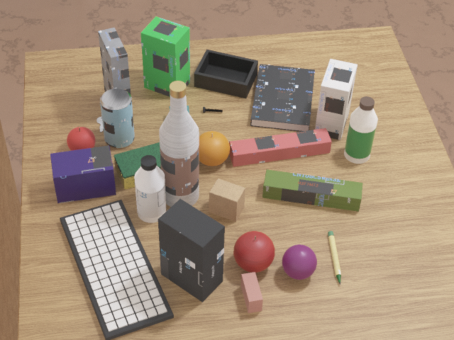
Prompt: If I'm looking through this camera, how far away is the box at 226,200?
Response: roughly 1.69 m

Prompt: If I'm looking through this camera, how far away is point 179,117?
Response: roughly 1.59 m

Prompt: If I'm looking through this camera, how far away is the bottle at 150,190?
Response: roughly 1.65 m

